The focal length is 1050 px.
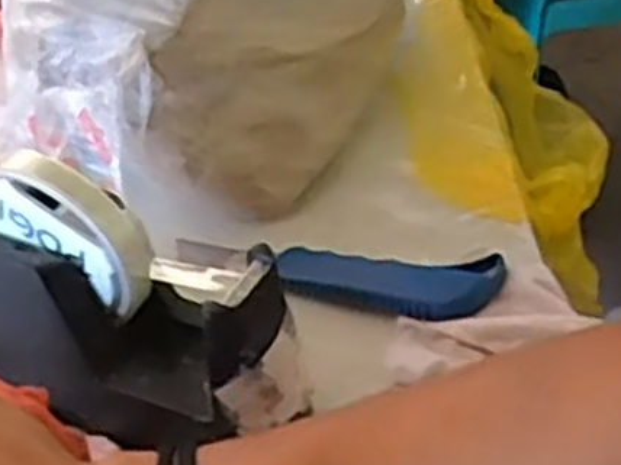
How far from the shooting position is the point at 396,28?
0.658m

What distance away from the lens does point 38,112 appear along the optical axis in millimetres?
567

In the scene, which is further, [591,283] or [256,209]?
[591,283]

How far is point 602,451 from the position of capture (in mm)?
343

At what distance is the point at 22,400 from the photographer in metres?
0.402

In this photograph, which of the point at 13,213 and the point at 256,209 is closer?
the point at 13,213

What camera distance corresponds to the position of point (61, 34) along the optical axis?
1.922 feet

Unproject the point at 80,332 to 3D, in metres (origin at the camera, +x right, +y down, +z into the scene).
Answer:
(-0.096, 0.042, 0.443)

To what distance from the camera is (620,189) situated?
1652 mm

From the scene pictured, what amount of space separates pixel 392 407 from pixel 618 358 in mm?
77

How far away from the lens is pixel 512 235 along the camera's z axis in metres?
0.541

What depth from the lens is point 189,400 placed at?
1.457 feet

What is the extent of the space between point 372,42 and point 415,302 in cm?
19.7

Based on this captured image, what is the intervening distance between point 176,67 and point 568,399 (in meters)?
0.294

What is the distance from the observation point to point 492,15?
2.572 ft

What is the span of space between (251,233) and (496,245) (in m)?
0.138

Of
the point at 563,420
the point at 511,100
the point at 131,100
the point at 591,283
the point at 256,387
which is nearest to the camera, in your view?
the point at 563,420

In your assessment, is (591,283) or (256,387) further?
(591,283)

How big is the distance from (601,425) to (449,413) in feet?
0.164

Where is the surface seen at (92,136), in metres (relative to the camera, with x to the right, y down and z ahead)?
(-0.115, -0.050, 0.551)

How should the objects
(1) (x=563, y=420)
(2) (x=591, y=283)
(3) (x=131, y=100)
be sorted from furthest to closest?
(2) (x=591, y=283) > (3) (x=131, y=100) > (1) (x=563, y=420)

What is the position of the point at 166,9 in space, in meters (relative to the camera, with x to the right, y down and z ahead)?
(-0.078, -0.121, 0.565)

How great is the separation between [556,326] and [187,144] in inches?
8.40
